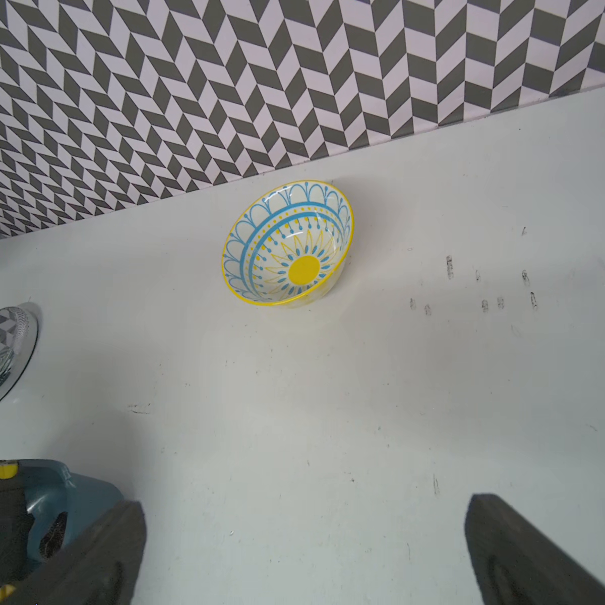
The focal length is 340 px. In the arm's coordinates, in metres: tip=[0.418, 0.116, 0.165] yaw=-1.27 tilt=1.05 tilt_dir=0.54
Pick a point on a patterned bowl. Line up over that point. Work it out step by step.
Patterned bowl: pixel (290, 238)
Spot straight below the gripper: (370, 523)
Gap right in the image ~ -0.047 m
Gap up in the image ~ 0.228 m
Image right, in the arm's axes = (cos(yaw), sin(yaw)) = (cos(-1.27), sin(-1.27)) = (0.296, -0.955)
Image up, in the arm's axes = (-sin(yaw), cos(yaw)) = (0.955, 0.296)
Move = gap right * image right + gap up * image up = -0.047 * (0.296, -0.955) + 0.228 * (0.955, 0.296) = (0.204, 0.112) m
Goal = tip + move = (0.418, 0.116) + (0.204, 0.112) = (0.622, 0.228) m
Length of the move = sqrt(0.204**2 + 0.112**2) = 0.233 m
Lined up before moving (within 0.02 m)? 0.233 >= 0.02, so no
